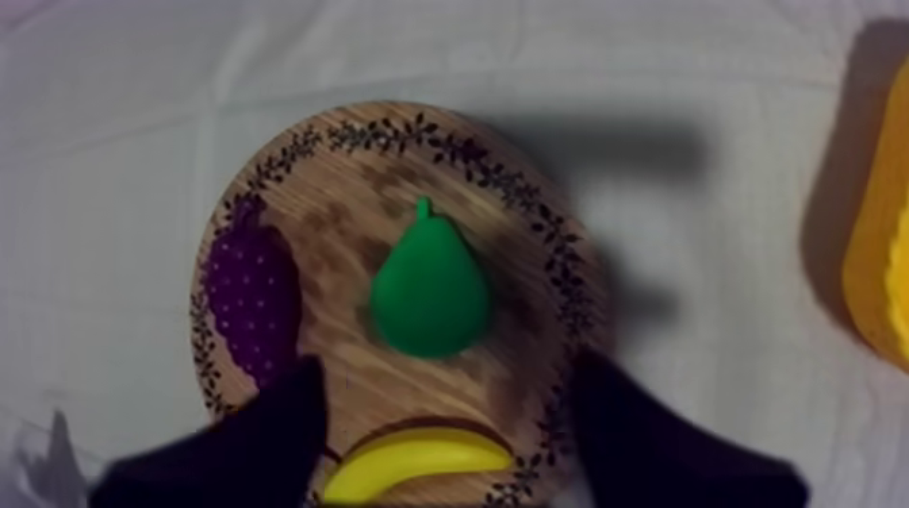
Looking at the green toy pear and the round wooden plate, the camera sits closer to the green toy pear.
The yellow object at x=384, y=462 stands 3.6 cm high.
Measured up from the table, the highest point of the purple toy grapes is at 4.9 cm.
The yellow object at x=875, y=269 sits 17.8 cm from the camera.
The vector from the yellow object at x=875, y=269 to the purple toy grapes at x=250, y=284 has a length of 33.7 cm.
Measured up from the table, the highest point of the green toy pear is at 5.2 cm.
